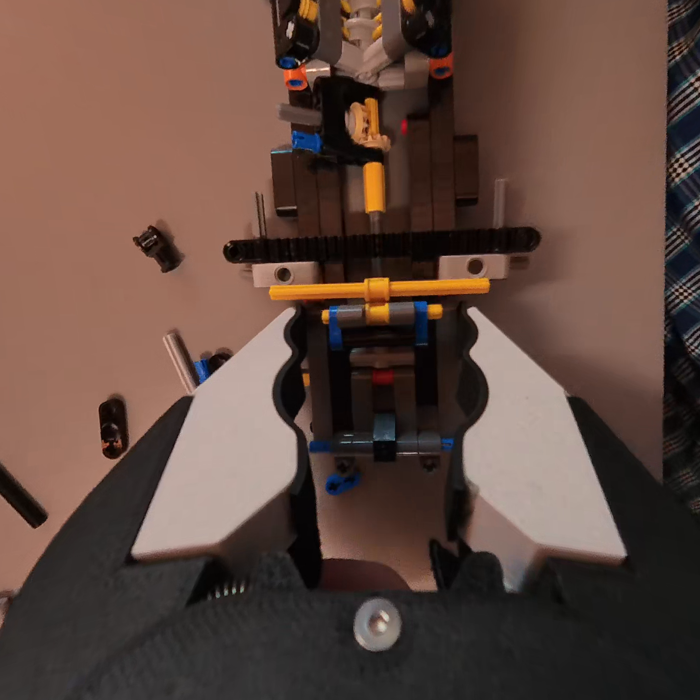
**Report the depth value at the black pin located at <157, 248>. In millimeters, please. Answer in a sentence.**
The distance between the camera and the black pin located at <157, 248> comes out to 147 millimeters.

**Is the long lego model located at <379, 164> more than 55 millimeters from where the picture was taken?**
yes

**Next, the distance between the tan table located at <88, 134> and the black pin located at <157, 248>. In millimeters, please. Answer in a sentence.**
As the crow flies, the tan table located at <88, 134> to the black pin located at <157, 248> is 47 millimeters.

